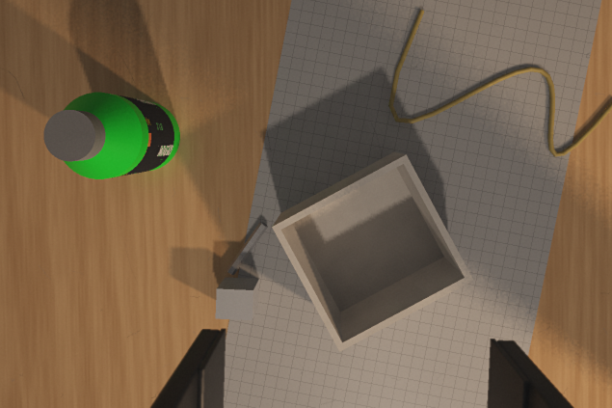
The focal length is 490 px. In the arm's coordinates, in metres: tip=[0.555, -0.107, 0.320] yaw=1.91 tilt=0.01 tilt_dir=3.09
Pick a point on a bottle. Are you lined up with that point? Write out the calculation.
Bottle: pixel (112, 135)
Spot straight below the gripper: (338, 221)
Error right in the image ~ -0.144 m
Error up in the image ~ 0.064 m
Image right, in the arm's axes = (cos(yaw), sin(yaw)) = (cos(1.91), sin(1.91)) = (-0.333, 0.943)
Image up, in the arm's axes = (-sin(yaw), cos(yaw)) = (-0.943, -0.333)
Move = error right * image right + error up * image up = -0.144 * (-0.333, 0.943) + 0.064 * (-0.943, -0.333) = (-0.012, -0.157) m
New position = tip + move = (0.555, -0.107) + (-0.012, -0.157) = (0.543, -0.264) m
Length of the move = sqrt((-0.012)**2 + (-0.157)**2) = 0.157 m
Lined up (within 0.02 m)? 0.157 >= 0.02, so no
